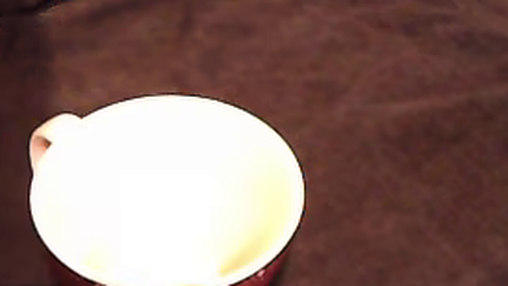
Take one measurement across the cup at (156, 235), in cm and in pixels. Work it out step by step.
Actual size ≈ 7.5 cm
Edge pixels: (49, 256), (302, 207)
Size in pixels = sqrt((302 - 49)^2 + (256 - 207)^2) = 258 px
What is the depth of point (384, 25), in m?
0.420
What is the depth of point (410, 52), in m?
0.405
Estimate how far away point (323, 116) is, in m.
0.376
